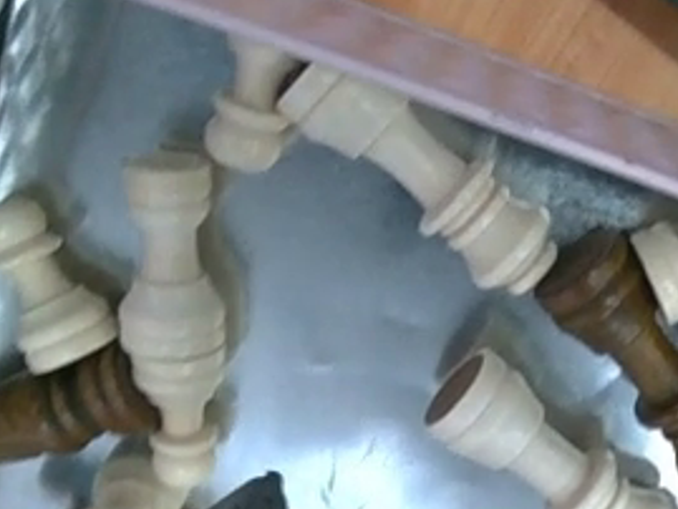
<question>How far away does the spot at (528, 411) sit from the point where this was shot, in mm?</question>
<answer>181 millimeters or so.</answer>
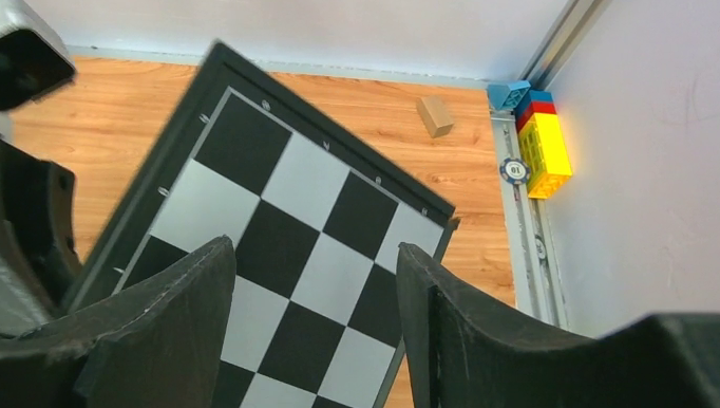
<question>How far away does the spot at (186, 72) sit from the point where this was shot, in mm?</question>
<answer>597 millimeters or so.</answer>
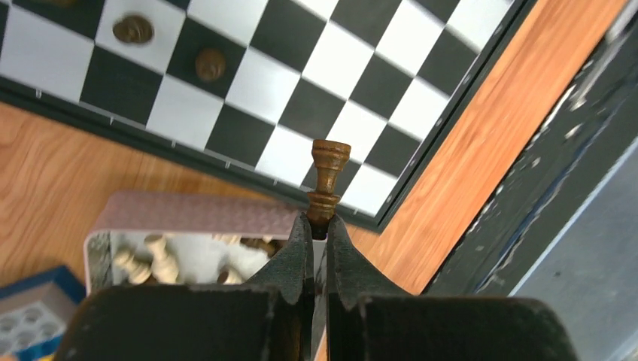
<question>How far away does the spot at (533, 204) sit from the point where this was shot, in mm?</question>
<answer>343 millimeters or so.</answer>
